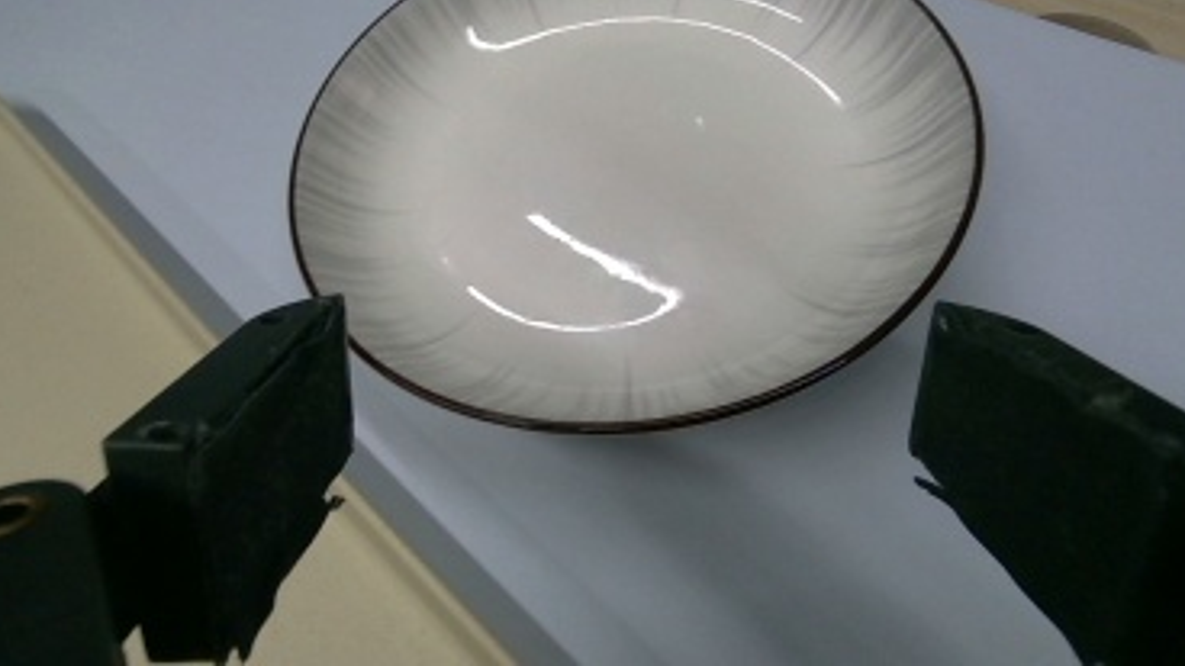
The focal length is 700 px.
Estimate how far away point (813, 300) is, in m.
0.18
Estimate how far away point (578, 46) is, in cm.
23.7
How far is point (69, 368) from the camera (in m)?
0.21
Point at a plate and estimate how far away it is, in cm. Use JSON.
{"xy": [635, 159], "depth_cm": 21.5}
